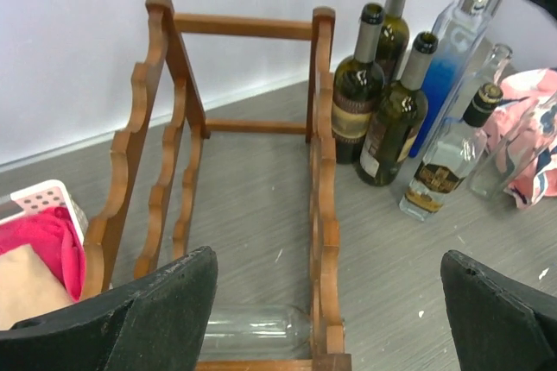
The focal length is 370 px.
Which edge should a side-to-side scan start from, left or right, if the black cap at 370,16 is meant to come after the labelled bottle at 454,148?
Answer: Right
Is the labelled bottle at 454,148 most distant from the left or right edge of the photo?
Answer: Left
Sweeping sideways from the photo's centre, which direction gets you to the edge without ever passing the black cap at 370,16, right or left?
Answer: Left
